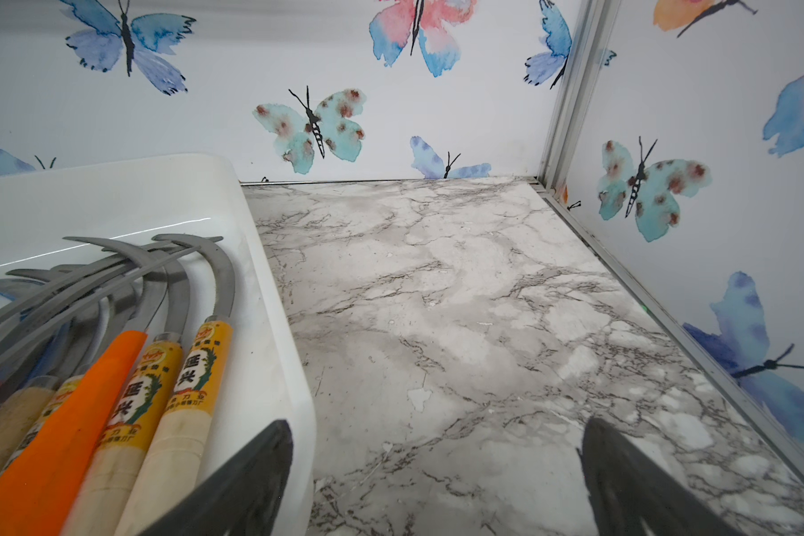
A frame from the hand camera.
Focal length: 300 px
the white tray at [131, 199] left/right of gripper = left
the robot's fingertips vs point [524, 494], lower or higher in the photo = higher
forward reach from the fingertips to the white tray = 21.0 cm
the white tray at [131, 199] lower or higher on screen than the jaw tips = higher
